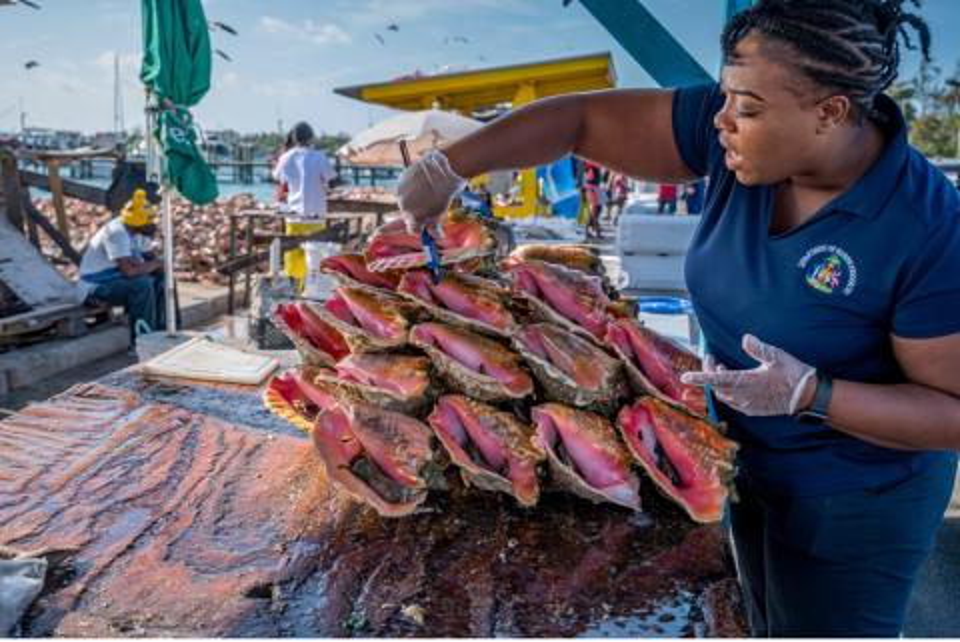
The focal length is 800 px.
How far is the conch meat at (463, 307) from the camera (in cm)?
188.2
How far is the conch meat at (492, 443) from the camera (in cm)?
172.3
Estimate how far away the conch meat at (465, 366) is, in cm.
179.2
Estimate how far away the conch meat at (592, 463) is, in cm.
170.8
